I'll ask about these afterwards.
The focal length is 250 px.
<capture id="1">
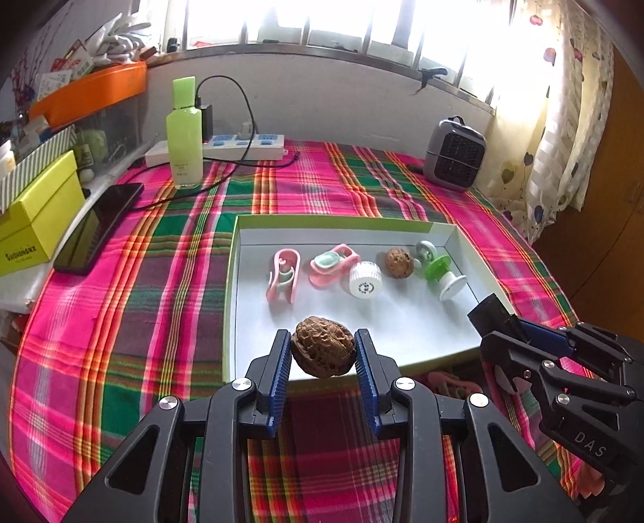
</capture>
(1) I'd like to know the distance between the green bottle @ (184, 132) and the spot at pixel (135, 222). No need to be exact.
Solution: Measured in 3D, the distance from the green bottle @ (184, 132) to the spot at pixel (135, 222) is 0.13 meters.
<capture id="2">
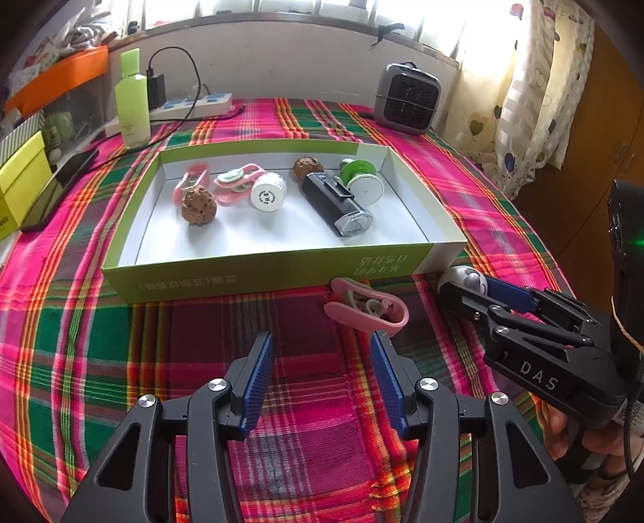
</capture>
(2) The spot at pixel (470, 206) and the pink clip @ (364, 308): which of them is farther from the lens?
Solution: From the camera's viewpoint, the farther of the spot at pixel (470, 206) and the pink clip @ (364, 308) is the spot at pixel (470, 206).
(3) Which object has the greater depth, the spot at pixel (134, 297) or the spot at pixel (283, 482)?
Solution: Checking the spot at pixel (134, 297) against the spot at pixel (283, 482), the farther from the camera turns out to be the spot at pixel (134, 297).
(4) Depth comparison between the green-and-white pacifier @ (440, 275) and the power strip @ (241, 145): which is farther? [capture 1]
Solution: In terms of distance to the camera, between the green-and-white pacifier @ (440, 275) and the power strip @ (241, 145) the larger belongs to the power strip.
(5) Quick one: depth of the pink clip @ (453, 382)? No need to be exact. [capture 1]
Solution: Seen from the camera, the pink clip @ (453, 382) lies at a depth of 0.15 meters.
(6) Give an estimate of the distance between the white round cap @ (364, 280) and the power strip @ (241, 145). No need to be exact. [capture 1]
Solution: The distance separating the white round cap @ (364, 280) and the power strip @ (241, 145) is roughly 0.32 meters.
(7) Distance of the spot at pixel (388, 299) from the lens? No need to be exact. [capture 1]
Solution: Measured from the camera, the spot at pixel (388, 299) is 0.21 meters away.
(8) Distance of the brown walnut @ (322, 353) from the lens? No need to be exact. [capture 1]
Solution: The z-distance from the camera to the brown walnut @ (322, 353) is 0.10 meters.
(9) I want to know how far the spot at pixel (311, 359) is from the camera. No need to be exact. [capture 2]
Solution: In camera coordinates, the spot at pixel (311, 359) has a depth of 0.13 meters.
